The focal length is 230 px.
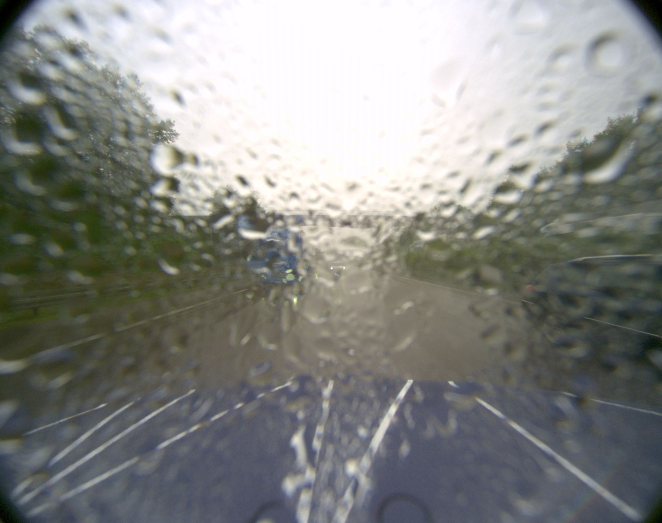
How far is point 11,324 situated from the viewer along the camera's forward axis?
7.03 meters

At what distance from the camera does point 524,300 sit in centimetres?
412

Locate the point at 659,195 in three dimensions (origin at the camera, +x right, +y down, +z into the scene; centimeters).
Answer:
(3493, -732, 2483)

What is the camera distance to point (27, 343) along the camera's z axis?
552 cm

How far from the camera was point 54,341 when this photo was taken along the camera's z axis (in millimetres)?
5595

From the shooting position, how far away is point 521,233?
40305 millimetres

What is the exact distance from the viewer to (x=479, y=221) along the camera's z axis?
57.7m

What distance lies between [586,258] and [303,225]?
46090 millimetres

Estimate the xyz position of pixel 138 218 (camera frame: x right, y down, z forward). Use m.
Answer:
(-20.68, -4.89, 24.78)

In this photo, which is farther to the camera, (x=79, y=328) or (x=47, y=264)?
(x=47, y=264)

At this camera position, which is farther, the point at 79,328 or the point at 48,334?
the point at 79,328

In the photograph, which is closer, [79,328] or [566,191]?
[79,328]

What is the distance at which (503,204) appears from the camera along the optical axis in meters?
43.3

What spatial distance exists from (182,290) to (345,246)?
52.0ft

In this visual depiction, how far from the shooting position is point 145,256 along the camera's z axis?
59.1 ft

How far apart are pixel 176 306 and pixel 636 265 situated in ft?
50.2

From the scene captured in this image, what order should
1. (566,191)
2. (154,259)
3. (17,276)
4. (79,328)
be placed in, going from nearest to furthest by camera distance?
(79,328), (17,276), (154,259), (566,191)

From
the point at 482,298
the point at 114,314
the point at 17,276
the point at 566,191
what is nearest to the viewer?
the point at 482,298

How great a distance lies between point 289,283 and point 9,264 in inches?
489

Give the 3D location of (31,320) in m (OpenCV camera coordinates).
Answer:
(-9.60, 1.79, 7.41)

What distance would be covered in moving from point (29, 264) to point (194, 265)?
1248cm

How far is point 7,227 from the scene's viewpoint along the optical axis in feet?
38.3

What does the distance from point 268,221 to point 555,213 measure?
4548cm
